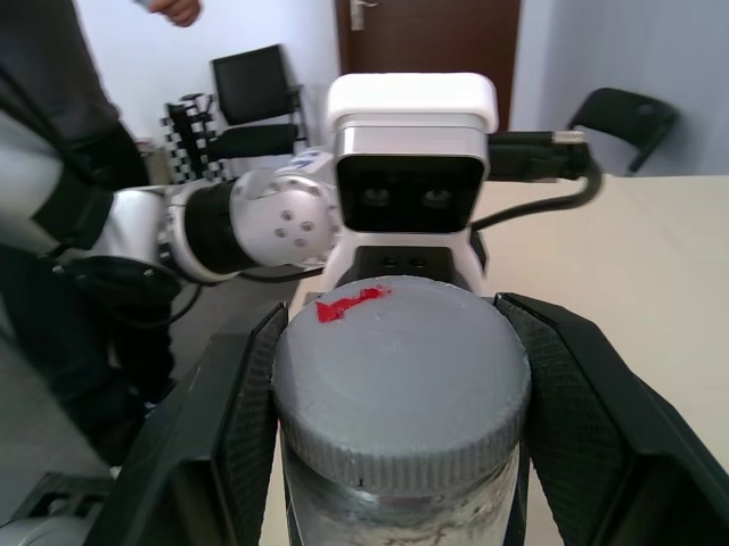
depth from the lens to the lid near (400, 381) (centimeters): 7.6
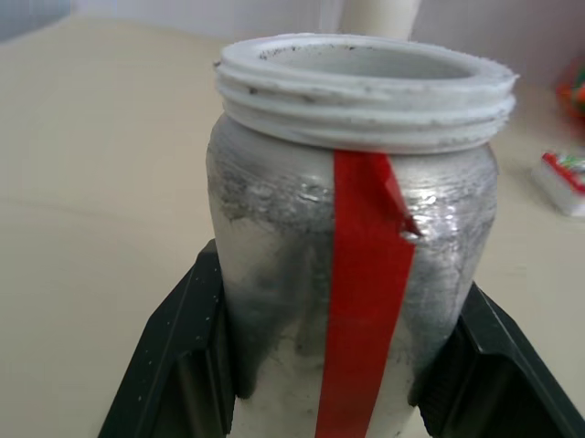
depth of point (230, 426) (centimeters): 7.1
